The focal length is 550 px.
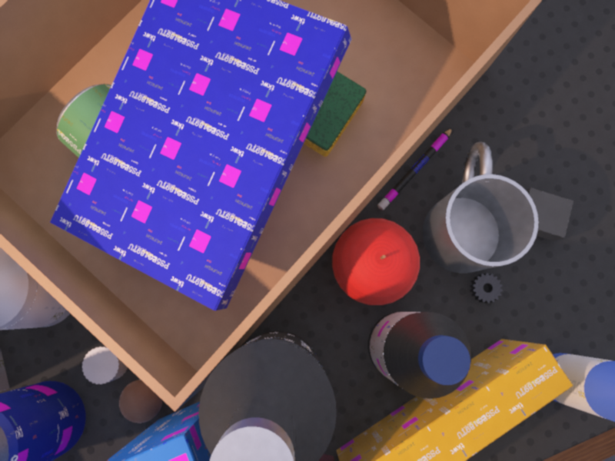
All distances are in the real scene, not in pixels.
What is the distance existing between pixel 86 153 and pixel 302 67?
182 millimetres

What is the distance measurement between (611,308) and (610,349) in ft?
0.120

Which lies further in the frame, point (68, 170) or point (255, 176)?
point (68, 170)

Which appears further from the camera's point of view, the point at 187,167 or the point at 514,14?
the point at 514,14

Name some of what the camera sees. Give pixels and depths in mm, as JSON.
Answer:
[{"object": "gear", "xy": [491, 285], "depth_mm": 495}, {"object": "mug", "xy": [480, 220], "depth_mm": 510}, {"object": "cap", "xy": [102, 366], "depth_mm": 460}, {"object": "pen", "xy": [413, 170], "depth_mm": 512}]

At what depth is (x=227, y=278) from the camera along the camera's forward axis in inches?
15.77

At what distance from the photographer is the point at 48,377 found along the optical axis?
48.5cm

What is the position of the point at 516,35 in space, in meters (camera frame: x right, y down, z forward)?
(0.205, -0.191, 0.541)

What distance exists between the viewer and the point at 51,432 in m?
0.409

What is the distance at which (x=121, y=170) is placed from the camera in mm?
425

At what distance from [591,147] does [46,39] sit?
50.2cm

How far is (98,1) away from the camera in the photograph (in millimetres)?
487

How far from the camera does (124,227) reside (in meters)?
0.421

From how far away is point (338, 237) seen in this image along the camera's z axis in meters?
0.508

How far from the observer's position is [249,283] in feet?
1.632

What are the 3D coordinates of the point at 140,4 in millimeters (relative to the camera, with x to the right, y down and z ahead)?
(-161, -218, 534)

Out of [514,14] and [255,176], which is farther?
[514,14]

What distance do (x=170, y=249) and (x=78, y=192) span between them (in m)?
0.090
